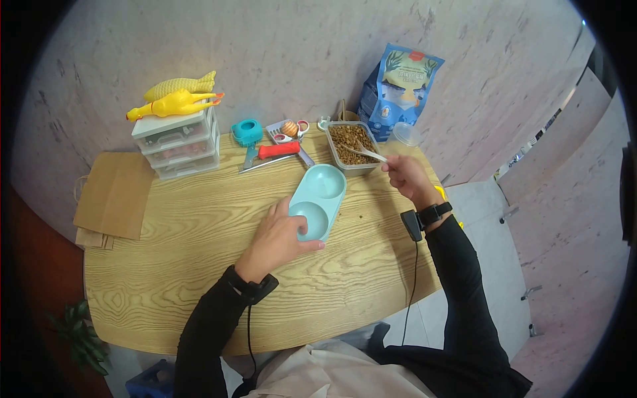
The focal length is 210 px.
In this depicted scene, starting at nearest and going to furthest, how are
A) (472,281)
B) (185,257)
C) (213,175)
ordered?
(472,281), (185,257), (213,175)

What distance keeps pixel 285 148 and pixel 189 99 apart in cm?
27.6

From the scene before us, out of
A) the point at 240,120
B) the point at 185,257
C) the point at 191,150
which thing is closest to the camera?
the point at 185,257

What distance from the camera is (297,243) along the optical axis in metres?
0.365

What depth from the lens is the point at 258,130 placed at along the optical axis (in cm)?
54.2

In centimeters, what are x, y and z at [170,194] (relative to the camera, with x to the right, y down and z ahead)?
(-40.9, 0.2, 43.2)

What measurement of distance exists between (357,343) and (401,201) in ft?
1.368

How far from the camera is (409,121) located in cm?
59.4

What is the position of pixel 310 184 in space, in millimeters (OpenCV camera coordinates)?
(-31, -22, 476)

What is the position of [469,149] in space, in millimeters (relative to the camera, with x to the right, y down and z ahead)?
(1026, -310, 1147)

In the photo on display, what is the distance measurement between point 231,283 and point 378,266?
1.049 feet

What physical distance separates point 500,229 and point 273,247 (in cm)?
232.2

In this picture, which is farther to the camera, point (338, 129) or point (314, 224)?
point (338, 129)

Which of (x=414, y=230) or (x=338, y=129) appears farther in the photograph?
(x=338, y=129)

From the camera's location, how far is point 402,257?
463 millimetres

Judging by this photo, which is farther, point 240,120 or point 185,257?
point 240,120

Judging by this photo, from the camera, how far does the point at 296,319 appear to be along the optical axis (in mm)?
361

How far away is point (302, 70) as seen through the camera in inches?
18.45

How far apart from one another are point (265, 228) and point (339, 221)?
7.45 inches

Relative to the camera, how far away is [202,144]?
41.5cm

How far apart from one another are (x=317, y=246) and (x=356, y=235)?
12.1cm

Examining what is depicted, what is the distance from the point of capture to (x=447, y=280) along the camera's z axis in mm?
338

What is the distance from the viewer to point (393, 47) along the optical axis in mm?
380
